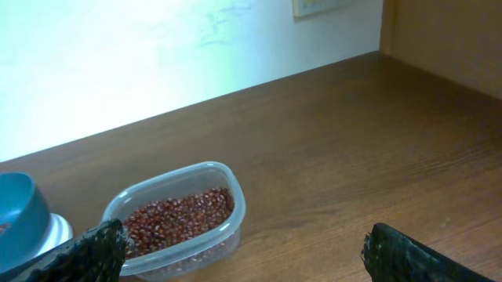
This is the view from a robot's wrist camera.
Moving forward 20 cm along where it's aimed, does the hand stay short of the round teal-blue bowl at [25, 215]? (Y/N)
N
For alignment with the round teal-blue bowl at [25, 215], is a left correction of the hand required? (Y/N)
Y
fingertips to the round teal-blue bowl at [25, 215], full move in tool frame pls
25.5 cm to the left, then 12.6 cm down, then 15.2 cm forward
